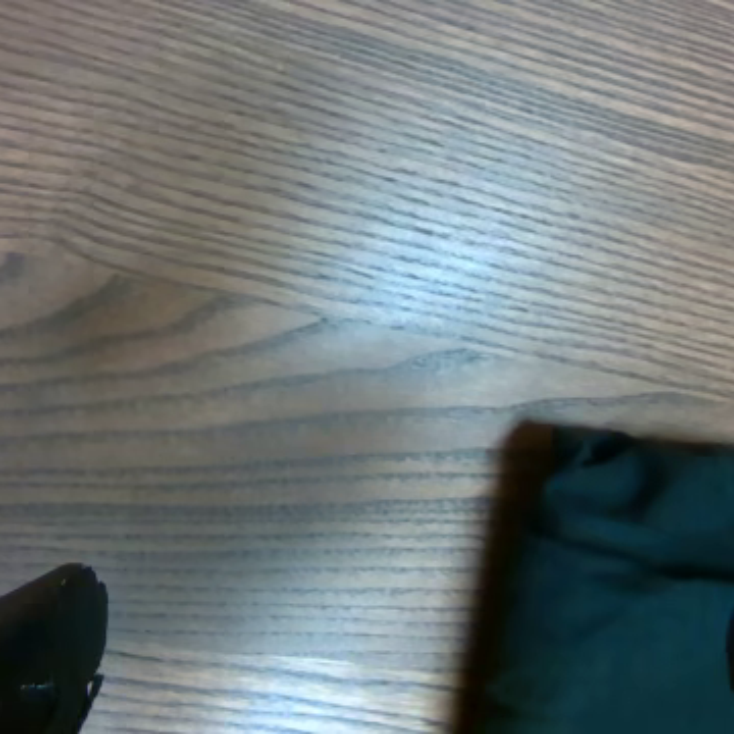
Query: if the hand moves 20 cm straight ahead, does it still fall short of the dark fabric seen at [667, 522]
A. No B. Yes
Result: A
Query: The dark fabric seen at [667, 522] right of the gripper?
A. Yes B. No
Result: A
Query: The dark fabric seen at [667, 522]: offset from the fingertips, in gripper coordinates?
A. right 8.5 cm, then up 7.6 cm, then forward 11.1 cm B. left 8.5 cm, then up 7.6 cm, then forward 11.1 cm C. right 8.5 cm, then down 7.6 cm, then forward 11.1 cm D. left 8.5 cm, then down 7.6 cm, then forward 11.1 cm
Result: C
